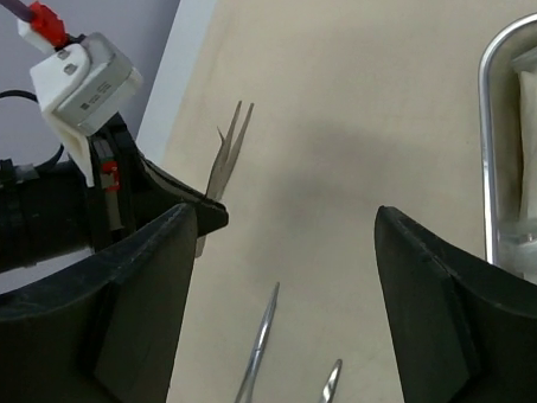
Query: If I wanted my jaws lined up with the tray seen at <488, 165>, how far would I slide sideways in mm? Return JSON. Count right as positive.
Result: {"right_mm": 109}
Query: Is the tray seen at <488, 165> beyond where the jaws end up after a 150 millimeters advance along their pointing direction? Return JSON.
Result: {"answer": false}
